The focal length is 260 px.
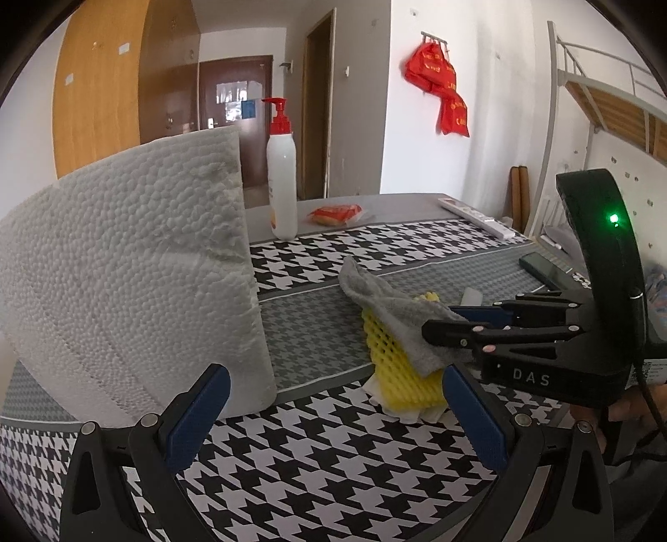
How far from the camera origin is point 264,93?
268.5 cm

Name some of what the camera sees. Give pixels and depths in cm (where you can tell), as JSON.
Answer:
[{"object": "yellow foam net", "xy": [400, 367]}, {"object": "white pump bottle", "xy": [282, 179], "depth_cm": 30.2}, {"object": "large white foam block", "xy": [134, 267], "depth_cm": 7.1}, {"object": "white remote", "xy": [475, 217], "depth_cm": 44.1}, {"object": "red snack packet", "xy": [336, 215], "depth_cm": 38.5}, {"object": "dark phone", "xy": [546, 269], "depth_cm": 30.2}]

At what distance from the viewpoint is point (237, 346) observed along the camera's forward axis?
0.111 metres

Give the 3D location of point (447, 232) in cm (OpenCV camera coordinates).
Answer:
(19.2, -9.9, 40.5)

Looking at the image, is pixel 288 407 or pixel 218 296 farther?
pixel 288 407

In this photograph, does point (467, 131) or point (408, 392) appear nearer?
point (408, 392)

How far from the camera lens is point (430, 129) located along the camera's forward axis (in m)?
1.237

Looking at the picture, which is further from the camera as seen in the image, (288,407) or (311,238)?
(311,238)

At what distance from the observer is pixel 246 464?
0.122 meters

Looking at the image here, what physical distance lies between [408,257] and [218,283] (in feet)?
0.912

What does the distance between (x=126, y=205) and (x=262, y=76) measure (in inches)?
154.70

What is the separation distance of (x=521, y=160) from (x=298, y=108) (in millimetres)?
2355

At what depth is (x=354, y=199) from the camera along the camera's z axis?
516mm

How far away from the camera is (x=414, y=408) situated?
0.471 ft

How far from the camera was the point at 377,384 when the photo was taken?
0.160 metres

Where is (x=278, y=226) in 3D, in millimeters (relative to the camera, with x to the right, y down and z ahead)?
(-78, -88, 339)

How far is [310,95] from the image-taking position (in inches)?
81.40

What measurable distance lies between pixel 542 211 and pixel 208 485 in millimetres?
1750
